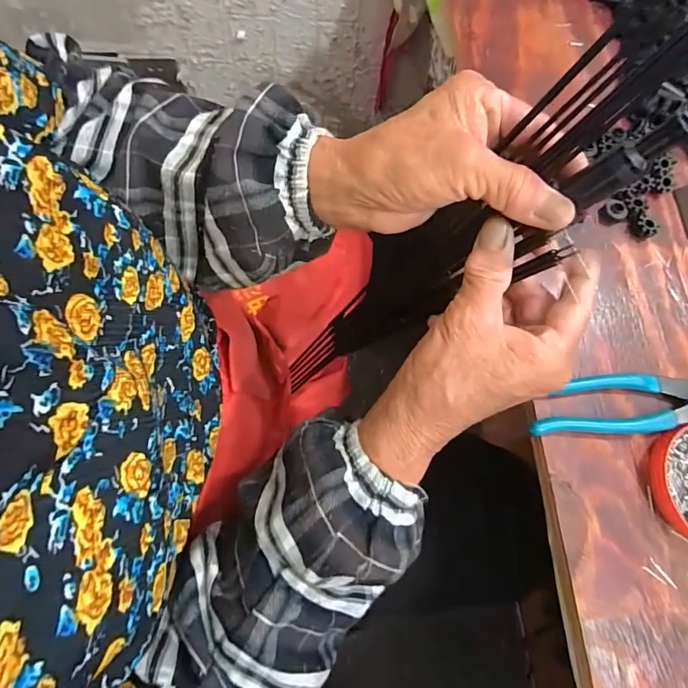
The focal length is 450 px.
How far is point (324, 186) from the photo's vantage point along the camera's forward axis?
230 mm

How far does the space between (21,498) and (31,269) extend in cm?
8.5

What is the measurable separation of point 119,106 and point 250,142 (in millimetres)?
90

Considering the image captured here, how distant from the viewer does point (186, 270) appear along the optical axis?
1.032 ft

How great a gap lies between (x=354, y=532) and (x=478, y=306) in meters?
0.13

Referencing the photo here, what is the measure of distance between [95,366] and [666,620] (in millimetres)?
359

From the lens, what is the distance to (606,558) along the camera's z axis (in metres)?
0.30

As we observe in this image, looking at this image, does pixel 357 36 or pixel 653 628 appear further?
pixel 357 36

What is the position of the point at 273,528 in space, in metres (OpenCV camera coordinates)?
(-0.034, 0.091, 0.244)

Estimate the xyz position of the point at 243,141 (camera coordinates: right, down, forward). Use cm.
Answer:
(-5.0, -10.3, 21.9)

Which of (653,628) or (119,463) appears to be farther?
(653,628)

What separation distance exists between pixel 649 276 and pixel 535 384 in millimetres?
218

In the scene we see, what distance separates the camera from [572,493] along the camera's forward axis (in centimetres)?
30.8

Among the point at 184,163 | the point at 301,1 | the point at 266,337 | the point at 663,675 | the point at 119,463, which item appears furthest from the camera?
the point at 301,1

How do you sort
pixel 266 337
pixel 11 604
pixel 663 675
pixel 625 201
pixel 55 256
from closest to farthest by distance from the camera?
pixel 11 604 < pixel 55 256 < pixel 663 675 < pixel 625 201 < pixel 266 337

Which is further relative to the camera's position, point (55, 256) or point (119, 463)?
point (119, 463)

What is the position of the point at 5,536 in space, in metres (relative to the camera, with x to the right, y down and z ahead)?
(-0.113, 0.063, 0.168)

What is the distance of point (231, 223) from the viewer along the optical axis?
243 mm

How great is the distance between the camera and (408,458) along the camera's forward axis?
9.50 inches

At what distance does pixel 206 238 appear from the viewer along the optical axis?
25.8cm

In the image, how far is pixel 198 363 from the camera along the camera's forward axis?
300mm

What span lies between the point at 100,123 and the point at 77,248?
0.09 m

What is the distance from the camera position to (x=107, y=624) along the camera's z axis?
0.661 ft
